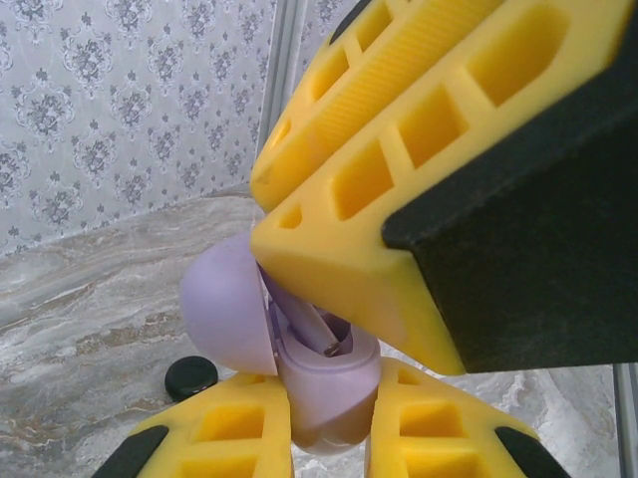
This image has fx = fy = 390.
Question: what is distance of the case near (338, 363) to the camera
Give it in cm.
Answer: 7.5 centimetres.

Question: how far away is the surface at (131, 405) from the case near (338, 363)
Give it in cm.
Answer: 35.4 centimetres.

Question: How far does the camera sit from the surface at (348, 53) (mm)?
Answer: 74 millimetres.

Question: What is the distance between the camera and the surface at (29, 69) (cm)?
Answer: 44.7 centimetres.

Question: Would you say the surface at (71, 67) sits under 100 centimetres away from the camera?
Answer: Yep.

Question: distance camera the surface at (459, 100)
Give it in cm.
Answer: 4.5 centimetres.

